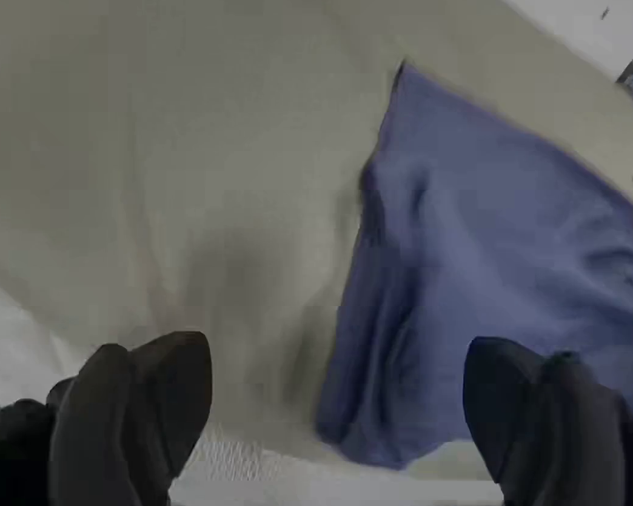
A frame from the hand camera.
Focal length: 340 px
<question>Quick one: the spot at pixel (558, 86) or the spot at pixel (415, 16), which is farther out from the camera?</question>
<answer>the spot at pixel (558, 86)</answer>
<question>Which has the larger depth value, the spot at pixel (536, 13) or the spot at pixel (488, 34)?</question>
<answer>the spot at pixel (536, 13)</answer>
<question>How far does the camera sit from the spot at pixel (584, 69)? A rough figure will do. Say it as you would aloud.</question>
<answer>sixty-nine centimetres</answer>
